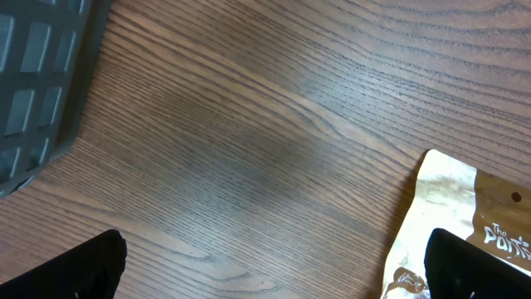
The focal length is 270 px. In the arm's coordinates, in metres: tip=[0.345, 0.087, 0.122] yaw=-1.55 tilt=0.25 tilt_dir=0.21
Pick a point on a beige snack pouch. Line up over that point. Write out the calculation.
Beige snack pouch: pixel (470, 203)
Going straight down, the gripper lands at: (273, 158)
Offset right in the picture ≈ 0.165 m
Offset up in the picture ≈ -0.036 m
Picture right, in the arm's axes = (cos(yaw), sin(yaw)) = (cos(-1.55), sin(-1.55)) = (0.021, -1.000)
Picture up, in the arm's axes = (-sin(yaw), cos(yaw)) = (1.000, 0.021)
Move = offset right × picture right + offset up × picture up = 0.165 × (0.021, -1.000) + (-0.036) × (1.000, 0.021) = (-0.033, -0.166) m
Target = tip + move = (0.345, 0.087) + (-0.033, -0.166) = (0.312, -0.079) m
Length of the move = √((-0.033)² + (-0.166)²) = 0.169 m
Already lined up (within 0.02 m)? 0.169 ≥ 0.02, so no
